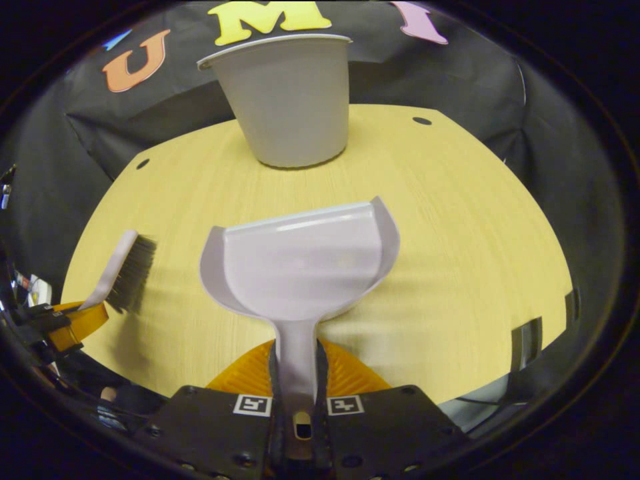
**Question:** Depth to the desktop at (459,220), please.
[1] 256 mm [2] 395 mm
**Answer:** 1

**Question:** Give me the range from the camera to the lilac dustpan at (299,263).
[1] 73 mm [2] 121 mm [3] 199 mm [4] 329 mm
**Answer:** 3

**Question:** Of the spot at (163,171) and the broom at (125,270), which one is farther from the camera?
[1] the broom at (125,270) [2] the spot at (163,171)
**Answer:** 2

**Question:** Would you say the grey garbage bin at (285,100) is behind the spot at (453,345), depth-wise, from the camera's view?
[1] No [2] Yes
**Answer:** 2

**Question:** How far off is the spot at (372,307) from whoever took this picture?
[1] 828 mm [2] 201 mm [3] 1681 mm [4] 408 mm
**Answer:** 2

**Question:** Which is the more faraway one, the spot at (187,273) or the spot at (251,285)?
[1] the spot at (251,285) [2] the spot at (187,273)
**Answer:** 2

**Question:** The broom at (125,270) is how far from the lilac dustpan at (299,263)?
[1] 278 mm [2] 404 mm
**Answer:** 1

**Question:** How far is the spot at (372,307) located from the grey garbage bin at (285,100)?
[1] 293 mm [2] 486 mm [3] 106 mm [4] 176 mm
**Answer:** 1

